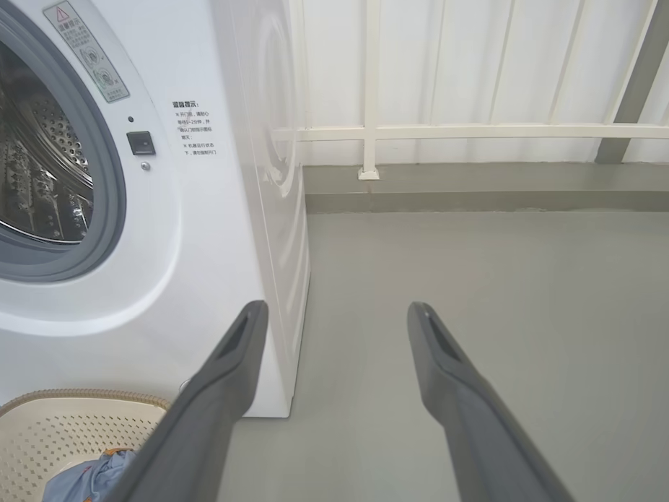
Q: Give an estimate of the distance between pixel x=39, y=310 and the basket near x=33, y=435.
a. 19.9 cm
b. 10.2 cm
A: a
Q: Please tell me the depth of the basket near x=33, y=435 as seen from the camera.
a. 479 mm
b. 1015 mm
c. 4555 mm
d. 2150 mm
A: a
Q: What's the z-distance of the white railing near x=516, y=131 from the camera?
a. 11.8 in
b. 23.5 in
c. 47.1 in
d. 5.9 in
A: c
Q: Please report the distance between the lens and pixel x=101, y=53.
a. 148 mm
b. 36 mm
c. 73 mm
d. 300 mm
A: d
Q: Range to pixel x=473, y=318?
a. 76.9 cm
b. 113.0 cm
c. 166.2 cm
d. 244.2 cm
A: a
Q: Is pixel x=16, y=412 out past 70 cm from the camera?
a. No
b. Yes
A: a
